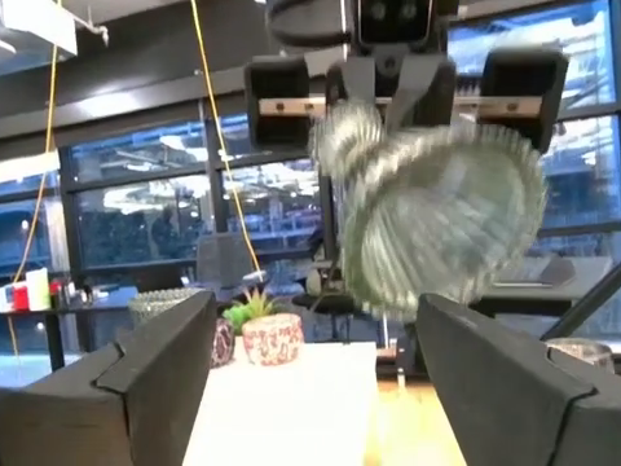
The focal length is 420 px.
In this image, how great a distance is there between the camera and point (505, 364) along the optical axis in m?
0.074

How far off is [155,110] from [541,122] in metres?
3.633

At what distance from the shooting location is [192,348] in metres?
0.083

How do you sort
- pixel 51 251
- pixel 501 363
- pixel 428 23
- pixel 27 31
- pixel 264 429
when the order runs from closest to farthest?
pixel 501 363 → pixel 428 23 → pixel 264 429 → pixel 27 31 → pixel 51 251

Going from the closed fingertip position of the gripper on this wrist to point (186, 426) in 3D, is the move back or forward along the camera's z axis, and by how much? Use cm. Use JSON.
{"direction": "back", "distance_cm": 2.7}

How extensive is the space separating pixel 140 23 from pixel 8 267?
2551 mm

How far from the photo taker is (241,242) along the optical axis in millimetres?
3347

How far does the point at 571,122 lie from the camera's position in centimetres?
320.4

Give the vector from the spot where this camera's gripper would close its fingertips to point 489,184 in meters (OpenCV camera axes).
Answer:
(0.060, -0.037, 0.038)

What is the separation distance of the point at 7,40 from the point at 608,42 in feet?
13.893

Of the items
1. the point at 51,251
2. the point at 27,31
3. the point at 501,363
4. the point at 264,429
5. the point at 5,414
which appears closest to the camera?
the point at 5,414

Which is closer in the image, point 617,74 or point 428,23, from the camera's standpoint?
point 428,23

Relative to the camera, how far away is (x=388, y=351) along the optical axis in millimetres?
891

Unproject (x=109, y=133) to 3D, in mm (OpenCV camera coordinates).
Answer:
(-1756, -864, 3518)

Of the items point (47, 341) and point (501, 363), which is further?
point (47, 341)

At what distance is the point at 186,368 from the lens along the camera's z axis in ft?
0.266

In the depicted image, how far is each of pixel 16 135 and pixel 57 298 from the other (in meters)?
2.023

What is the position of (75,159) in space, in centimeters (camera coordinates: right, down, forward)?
(-210.6, -65.6, 358.7)

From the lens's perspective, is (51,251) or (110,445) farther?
(51,251)

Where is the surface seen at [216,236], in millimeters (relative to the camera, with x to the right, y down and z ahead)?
(-768, 27, 3363)

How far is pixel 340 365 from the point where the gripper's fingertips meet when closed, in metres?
0.318

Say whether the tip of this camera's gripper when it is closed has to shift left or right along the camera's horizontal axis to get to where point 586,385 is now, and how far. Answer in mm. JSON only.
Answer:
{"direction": "right", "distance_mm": 39}

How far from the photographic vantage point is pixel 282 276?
340.3 cm

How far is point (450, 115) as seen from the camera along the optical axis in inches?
10.09

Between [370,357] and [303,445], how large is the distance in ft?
0.517

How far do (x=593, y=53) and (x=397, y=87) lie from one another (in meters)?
3.609

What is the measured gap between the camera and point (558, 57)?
0.243 m
